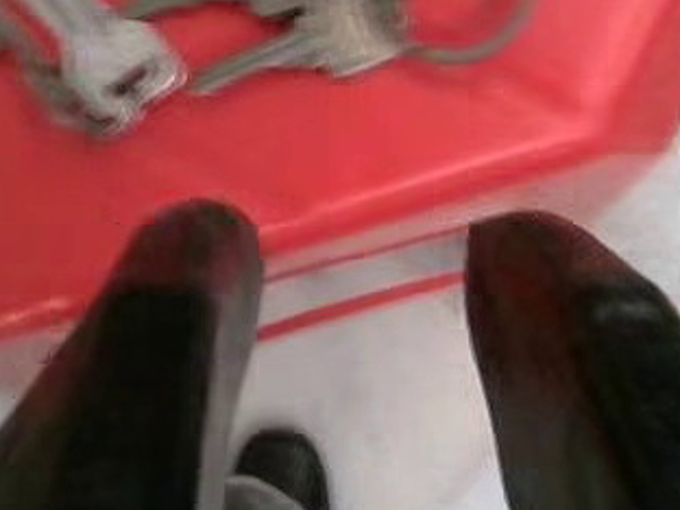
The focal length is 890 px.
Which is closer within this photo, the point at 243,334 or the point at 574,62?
the point at 243,334

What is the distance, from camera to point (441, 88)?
203mm

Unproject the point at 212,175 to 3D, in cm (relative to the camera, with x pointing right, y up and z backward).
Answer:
(-3.1, 1.9, -20.8)

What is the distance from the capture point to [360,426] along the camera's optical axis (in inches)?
25.24

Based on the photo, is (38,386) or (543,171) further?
(543,171)

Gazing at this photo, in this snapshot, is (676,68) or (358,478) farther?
(358,478)

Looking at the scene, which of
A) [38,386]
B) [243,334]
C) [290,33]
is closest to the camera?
[38,386]

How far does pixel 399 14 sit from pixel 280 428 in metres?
0.48

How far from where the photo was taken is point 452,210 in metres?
0.21

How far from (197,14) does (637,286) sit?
0.16 meters

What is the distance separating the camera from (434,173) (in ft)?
0.67

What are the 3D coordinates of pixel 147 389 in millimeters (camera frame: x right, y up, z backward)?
(-15, -10, -67)

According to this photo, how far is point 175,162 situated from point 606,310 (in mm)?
152

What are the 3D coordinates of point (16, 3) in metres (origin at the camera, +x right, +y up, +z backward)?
(-0.082, 0.063, -0.214)

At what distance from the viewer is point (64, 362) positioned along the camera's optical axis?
70 mm

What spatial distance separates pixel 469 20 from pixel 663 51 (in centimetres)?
4.8

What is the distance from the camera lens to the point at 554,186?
215mm

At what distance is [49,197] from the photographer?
0.694 feet

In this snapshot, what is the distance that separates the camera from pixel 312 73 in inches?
8.01

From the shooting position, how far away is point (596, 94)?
0.671 ft

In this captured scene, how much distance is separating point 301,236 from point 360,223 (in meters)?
0.01

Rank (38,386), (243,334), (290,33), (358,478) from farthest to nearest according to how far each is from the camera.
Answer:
(358,478), (290,33), (243,334), (38,386)

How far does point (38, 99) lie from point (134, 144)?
0.088 feet
